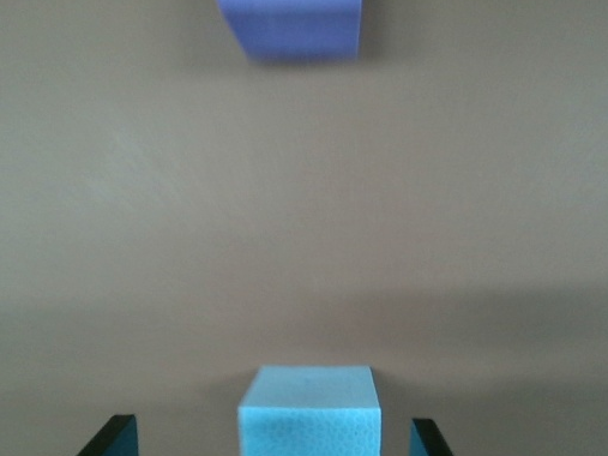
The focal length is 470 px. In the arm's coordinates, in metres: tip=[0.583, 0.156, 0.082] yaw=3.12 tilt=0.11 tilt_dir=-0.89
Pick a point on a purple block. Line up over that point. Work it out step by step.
Purple block: pixel (289, 12)
Spot straight below the gripper: (289, 394)
Offset right in the image ≈ 0.002 m
Offset up in the image ≈ 0.163 m
Image right, in the arm's axes = (cos(yaw), sin(yaw)) = (cos(3.12), sin(3.12)) = (-1.000, 0.022)
Image up, in the arm's axes = (-sin(yaw), cos(yaw)) = (-0.022, -1.000)
Move = offset right · image right + offset up · image up = 0.002 · (-1.000, 0.022) + 0.163 · (-0.022, -1.000) = (-0.006, -0.163) m
Goal = tip + move = (0.583, 0.156) + (-0.006, -0.163) = (0.577, -0.007) m
Distance to move = √((-0.006)² + (-0.163)²) = 0.163 m
Already lined up (within 0.02 m)? 0.163 ≥ 0.02, so no
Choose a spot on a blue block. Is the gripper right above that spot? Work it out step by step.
Blue block: pixel (312, 454)
Spot straight below the gripper: (289, 394)
Offset right in the image ≈ 0.010 m
Offset up in the image ≈ -0.021 m
Image right, in the arm's axes = (cos(yaw), sin(yaw)) = (cos(3.12), sin(3.12)) = (-1.000, 0.022)
Image up, in the arm's axes = (-sin(yaw), cos(yaw)) = (-0.022, -1.000)
Move = offset right · image right + offset up · image up = 0.010 · (-1.000, 0.022) + (-0.021) · (-0.022, -1.000) = (-0.010, 0.021) m
Goal = tip + move = (0.583, 0.156) + (-0.010, 0.021) = (0.573, 0.177) m
Distance to move = √((-0.010)² + 0.021²) = 0.023 m
Lined up (within 0.02 m)? 0.023 ≥ 0.02, so no
